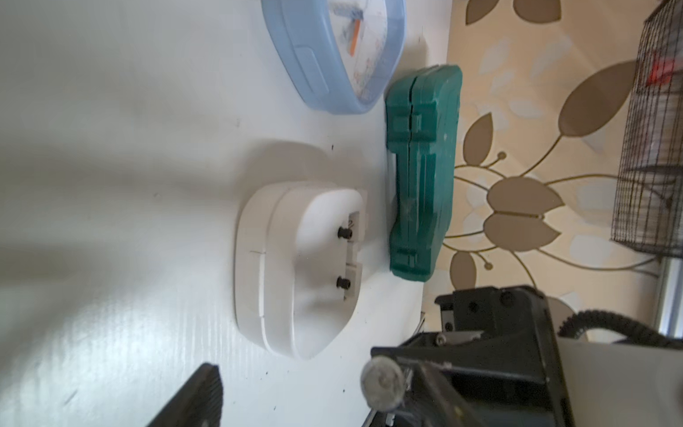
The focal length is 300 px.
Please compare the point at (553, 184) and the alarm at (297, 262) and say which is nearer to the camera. The alarm at (297, 262)
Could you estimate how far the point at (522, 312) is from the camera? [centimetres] About 17.7 centimetres
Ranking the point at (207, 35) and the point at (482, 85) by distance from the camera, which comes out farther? The point at (482, 85)
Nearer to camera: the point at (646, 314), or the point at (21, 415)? The point at (21, 415)
